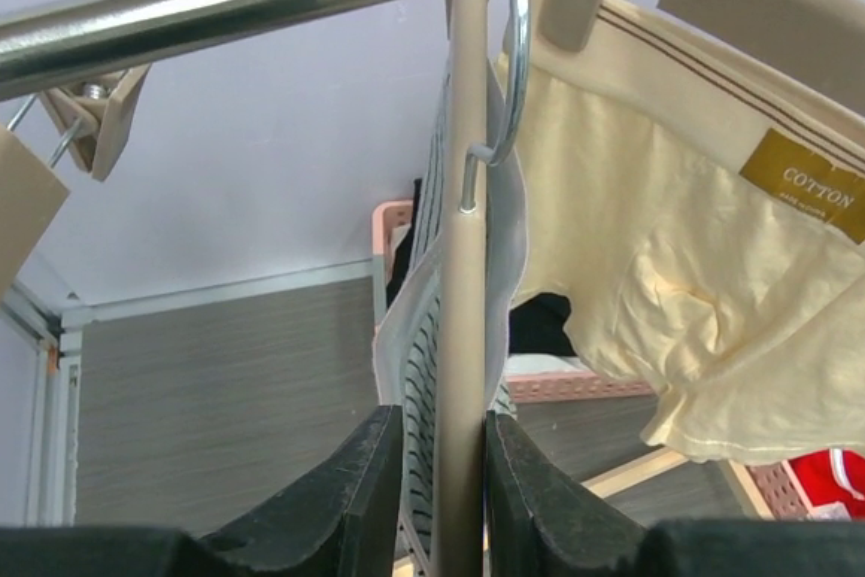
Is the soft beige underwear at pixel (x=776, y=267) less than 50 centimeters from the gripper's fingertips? Yep
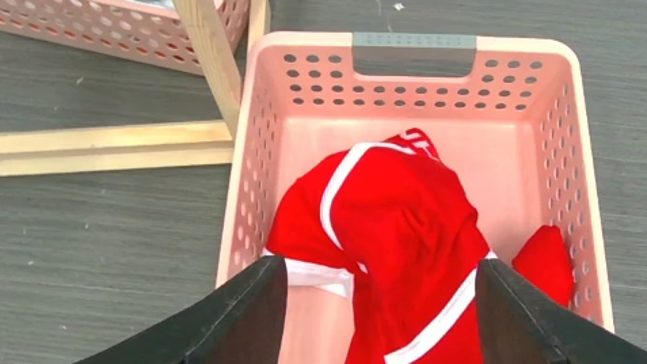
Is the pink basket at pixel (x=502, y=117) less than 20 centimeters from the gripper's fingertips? Nope
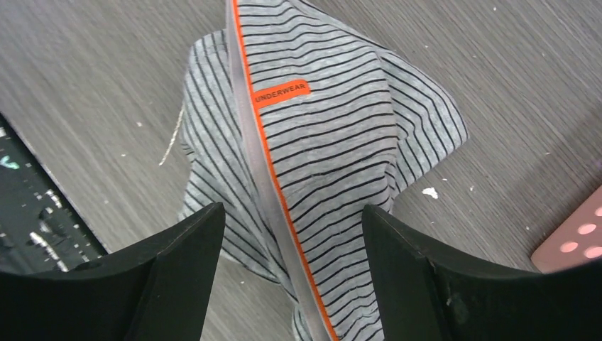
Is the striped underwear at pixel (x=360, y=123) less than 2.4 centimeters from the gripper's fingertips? Nope
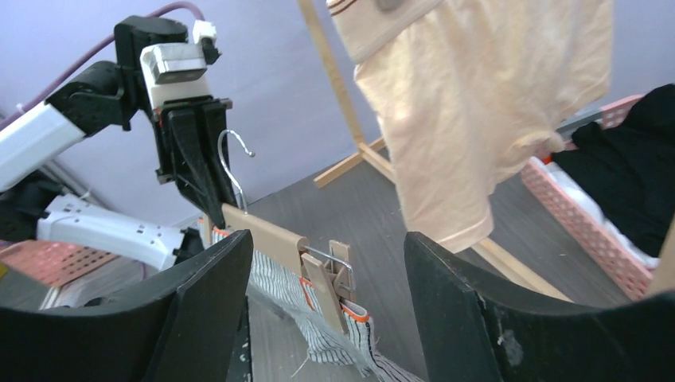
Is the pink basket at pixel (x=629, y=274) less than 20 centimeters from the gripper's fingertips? Nope
